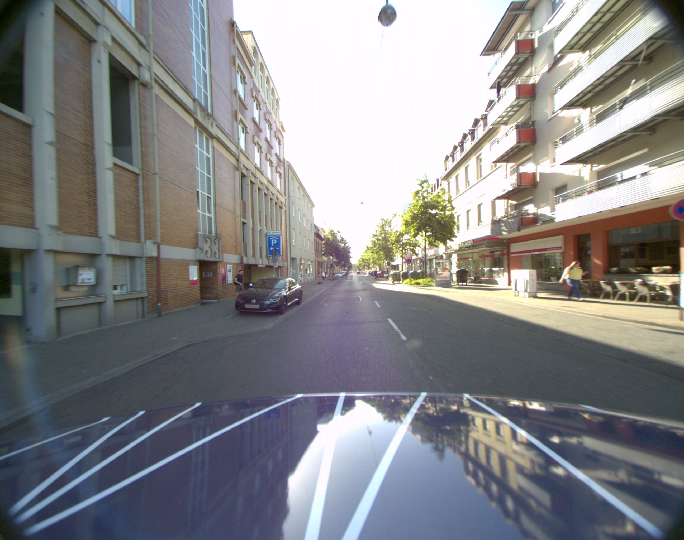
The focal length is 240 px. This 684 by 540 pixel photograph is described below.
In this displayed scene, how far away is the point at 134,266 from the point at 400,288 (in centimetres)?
2150

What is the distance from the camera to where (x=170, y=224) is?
29.8 feet

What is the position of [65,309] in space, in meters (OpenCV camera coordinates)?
(-6.62, 0.88, 5.72)

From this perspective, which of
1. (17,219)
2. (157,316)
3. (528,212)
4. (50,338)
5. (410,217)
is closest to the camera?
(17,219)

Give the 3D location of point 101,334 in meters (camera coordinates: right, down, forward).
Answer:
(-6.58, 1.67, 6.54)

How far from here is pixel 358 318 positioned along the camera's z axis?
29.0ft

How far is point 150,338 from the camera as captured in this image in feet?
21.1

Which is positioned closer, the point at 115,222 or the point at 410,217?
the point at 115,222

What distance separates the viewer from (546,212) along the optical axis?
579 inches

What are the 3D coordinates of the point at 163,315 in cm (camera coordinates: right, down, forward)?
(-646, 154, 862)

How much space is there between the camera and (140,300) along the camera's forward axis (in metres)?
7.76

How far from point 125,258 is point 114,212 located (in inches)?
54.0

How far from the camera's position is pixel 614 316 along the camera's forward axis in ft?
26.6

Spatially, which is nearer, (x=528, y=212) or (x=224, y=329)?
(x=224, y=329)

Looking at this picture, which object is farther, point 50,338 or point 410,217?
point 410,217

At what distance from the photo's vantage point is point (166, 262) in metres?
8.88

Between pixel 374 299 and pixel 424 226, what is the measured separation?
1172 cm

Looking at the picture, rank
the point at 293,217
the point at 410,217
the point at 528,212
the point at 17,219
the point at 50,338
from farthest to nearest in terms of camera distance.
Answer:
the point at 293,217 > the point at 410,217 > the point at 528,212 > the point at 50,338 > the point at 17,219

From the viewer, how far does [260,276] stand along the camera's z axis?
2443 centimetres

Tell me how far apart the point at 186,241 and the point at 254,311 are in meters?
4.39

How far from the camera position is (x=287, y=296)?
1002cm

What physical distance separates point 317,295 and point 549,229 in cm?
1497

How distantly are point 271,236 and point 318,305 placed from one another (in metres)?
8.46
